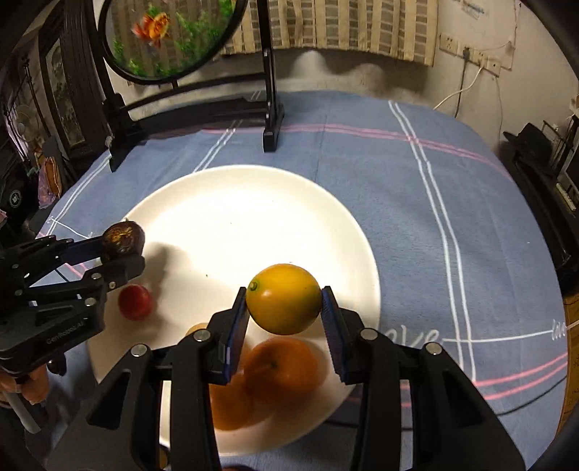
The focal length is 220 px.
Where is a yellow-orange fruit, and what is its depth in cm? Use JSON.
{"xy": [283, 298], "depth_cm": 9.8}
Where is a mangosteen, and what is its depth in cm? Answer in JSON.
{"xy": [123, 237], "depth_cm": 13.5}
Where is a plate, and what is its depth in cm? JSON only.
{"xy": [235, 210], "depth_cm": 21.6}
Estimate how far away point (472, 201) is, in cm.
19.9
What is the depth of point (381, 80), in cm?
69.0
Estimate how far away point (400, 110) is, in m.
0.344
